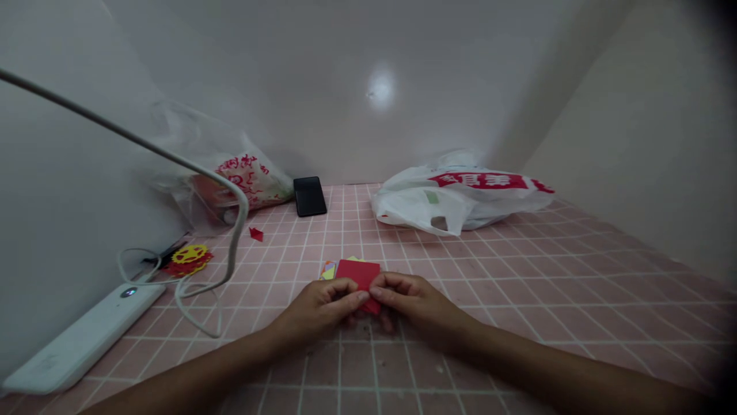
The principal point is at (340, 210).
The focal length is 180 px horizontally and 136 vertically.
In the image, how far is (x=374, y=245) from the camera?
1.196 feet

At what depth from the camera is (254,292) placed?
299 mm

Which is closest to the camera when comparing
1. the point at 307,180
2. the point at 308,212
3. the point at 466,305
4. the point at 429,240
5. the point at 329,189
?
the point at 466,305

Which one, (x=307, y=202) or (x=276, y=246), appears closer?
(x=276, y=246)

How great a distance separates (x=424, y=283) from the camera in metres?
0.221

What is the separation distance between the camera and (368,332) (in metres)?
0.233

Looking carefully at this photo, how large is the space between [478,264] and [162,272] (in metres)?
0.579

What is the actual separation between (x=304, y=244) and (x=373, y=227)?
16.3 cm

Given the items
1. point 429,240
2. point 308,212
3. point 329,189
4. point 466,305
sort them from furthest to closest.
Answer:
point 329,189 > point 308,212 > point 429,240 > point 466,305

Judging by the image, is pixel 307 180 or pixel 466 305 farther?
pixel 307 180

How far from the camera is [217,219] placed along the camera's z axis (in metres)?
0.412

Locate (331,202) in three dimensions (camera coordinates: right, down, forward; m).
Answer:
(-0.026, -0.032, 0.519)

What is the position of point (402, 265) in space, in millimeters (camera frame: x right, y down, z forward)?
(110, 128, 319)

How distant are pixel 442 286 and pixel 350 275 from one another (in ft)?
0.476

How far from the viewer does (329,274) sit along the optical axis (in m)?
0.312

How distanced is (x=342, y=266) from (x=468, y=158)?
1.693 feet

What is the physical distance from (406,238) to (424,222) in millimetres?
87

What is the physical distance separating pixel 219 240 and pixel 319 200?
27.4cm

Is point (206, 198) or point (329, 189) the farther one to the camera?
point (329, 189)

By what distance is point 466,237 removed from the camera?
36.5 cm

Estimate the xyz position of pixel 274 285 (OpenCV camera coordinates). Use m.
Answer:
(-0.113, 0.168, 0.305)

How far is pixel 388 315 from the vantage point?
8.97 inches

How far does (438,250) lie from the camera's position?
34.1cm
